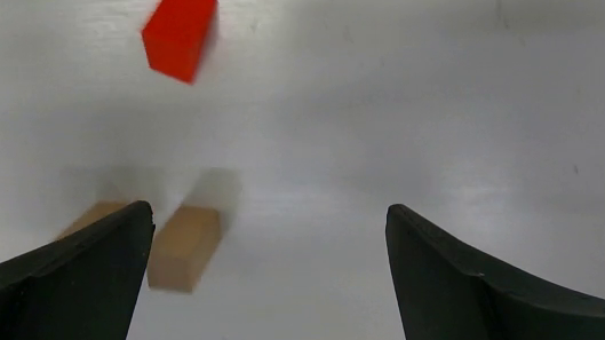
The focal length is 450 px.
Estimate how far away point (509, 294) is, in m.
0.074
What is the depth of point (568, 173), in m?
0.228
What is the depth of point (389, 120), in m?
0.234
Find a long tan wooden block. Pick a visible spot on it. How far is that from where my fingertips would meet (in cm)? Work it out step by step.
Where the fingertips would meet: at (266, 212), depth ≈ 14.9 cm
Long tan wooden block: at (184, 246), depth ≈ 23.2 cm
Ahead = object depth - fingertip depth = 23.2 - 14.9 = 8.3 cm
Right of the fingertips ≈ -4.6 cm
Down from the fingertips ≈ 2.8 cm
Straight-line distance = sqrt(ahead^2 + right^2 + down^2) = sqrt(8.3^2 + (-4.6)^2 + 2.8^2) = 9.9 cm
